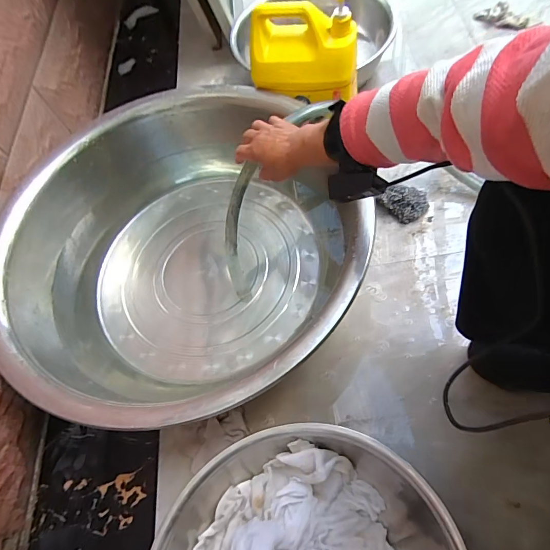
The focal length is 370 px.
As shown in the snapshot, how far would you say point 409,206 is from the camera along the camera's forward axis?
74.3 cm

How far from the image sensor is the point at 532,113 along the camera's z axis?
223 millimetres

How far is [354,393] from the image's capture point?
60.6 centimetres

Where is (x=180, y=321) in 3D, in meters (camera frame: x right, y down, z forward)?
(-0.167, 0.090, 0.712)

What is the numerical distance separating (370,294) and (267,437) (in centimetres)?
32.3

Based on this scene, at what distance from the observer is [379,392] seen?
59.9 cm

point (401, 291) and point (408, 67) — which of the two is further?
point (408, 67)

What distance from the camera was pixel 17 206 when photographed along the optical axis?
702 millimetres

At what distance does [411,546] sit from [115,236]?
0.745 meters

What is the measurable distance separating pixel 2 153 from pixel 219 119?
0.388m

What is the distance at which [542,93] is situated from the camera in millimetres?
215

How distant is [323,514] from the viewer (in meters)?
0.502

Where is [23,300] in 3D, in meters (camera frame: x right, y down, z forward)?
(-0.387, 0.044, 0.642)

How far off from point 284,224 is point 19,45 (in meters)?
0.651

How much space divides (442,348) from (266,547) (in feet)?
1.326

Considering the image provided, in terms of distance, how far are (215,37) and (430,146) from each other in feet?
3.419

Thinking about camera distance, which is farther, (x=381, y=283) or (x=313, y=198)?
(x=313, y=198)

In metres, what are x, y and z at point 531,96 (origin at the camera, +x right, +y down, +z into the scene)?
(0.160, -0.110, 0.221)

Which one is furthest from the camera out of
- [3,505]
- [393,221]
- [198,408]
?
[393,221]

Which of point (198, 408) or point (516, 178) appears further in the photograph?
point (198, 408)

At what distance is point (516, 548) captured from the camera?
1.492ft

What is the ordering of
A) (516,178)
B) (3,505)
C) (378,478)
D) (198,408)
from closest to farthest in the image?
(516,178)
(198,408)
(378,478)
(3,505)

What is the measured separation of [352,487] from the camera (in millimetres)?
526
